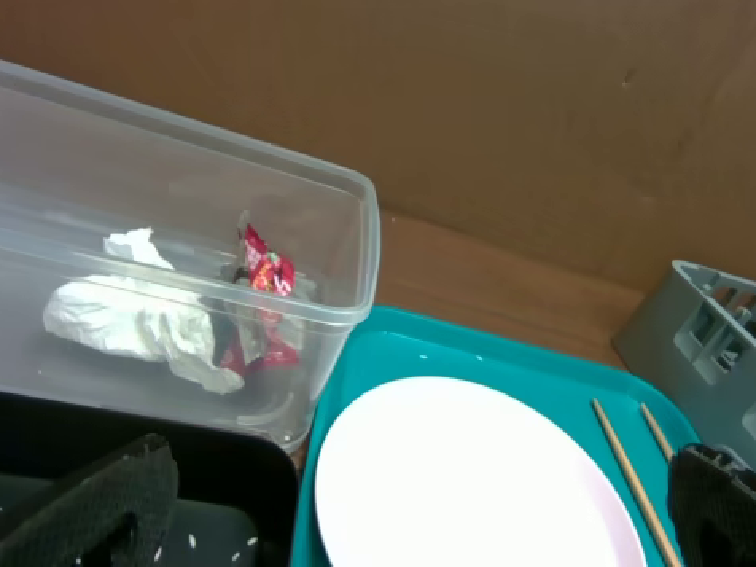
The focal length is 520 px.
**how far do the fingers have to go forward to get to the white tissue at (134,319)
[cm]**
17.0 centimeters along the approach axis.

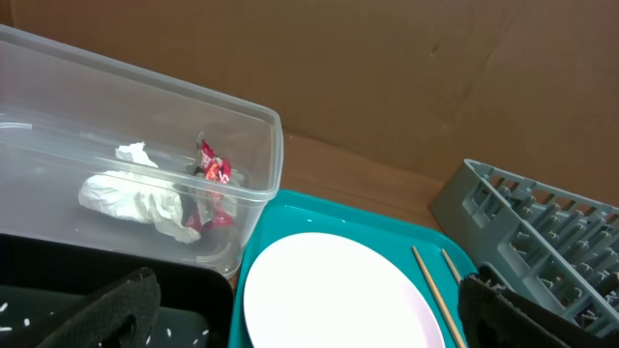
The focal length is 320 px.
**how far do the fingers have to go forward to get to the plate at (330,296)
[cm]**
14.8 centimeters along the approach axis.

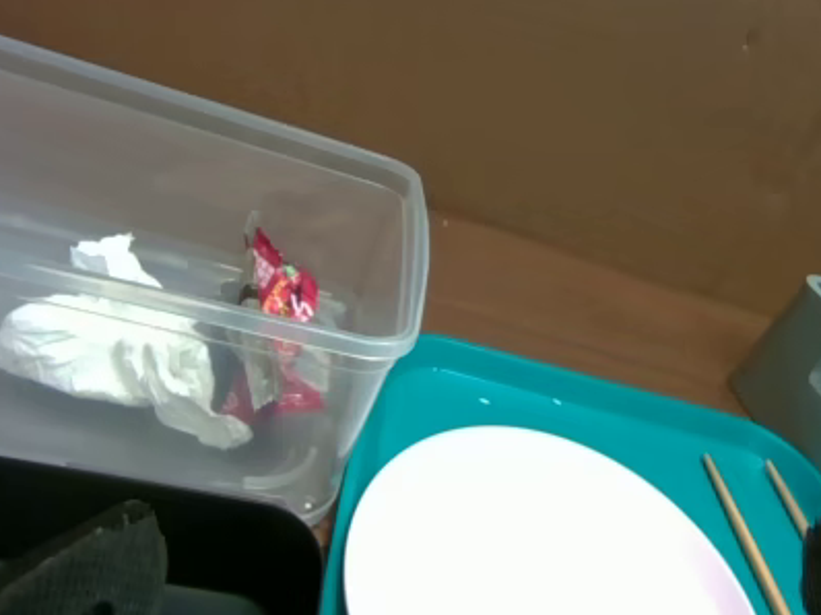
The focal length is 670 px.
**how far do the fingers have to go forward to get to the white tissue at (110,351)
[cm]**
17.0 centimeters along the approach axis.

